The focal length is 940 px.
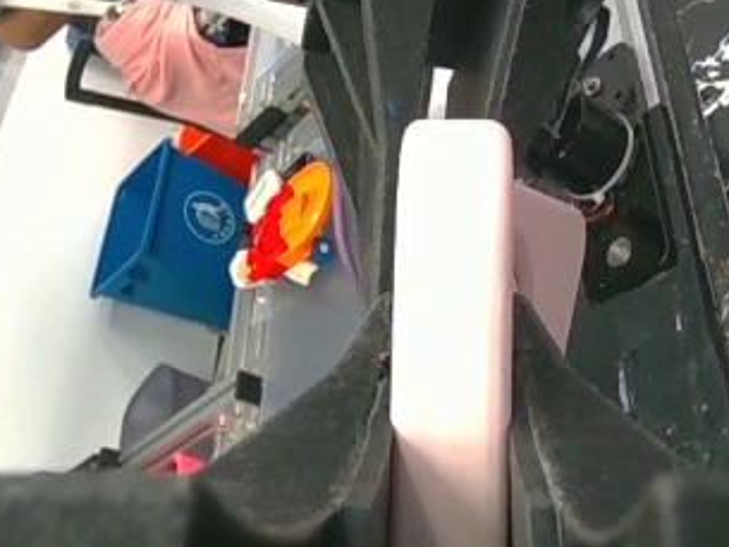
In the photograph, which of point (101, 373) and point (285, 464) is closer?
point (285, 464)

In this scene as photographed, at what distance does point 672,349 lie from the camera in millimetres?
541

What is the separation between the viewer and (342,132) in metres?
0.233

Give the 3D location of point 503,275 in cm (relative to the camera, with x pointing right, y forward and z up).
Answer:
(1.4, 9.6, 0.0)

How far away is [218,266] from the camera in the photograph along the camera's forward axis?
252.0 centimetres

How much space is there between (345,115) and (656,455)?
164 mm

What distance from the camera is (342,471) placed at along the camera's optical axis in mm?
81

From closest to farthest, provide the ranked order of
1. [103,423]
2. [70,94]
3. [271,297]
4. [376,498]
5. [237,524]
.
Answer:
1. [237,524]
2. [376,498]
3. [271,297]
4. [70,94]
5. [103,423]

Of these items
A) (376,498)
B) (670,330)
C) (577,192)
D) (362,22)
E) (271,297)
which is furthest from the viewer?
(271,297)

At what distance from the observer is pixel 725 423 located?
1.625 ft

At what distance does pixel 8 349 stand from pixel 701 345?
85.84 inches

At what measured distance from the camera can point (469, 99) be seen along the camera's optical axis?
207 mm

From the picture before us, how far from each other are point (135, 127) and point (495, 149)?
9.390ft

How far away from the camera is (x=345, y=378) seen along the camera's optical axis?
107 millimetres

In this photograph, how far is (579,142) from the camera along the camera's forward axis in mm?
592

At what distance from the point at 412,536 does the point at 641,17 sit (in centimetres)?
64.6

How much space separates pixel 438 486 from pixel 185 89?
1485 mm

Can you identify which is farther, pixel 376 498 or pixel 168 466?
pixel 168 466

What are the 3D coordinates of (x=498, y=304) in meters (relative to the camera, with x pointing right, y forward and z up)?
(0.014, 0.096, -0.003)

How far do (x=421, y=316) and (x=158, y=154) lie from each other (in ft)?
8.575

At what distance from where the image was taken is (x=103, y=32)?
4.893ft

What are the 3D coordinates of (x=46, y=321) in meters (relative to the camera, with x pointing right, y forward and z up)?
(-0.803, 2.503, -0.116)

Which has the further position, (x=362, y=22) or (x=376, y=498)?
(x=362, y=22)
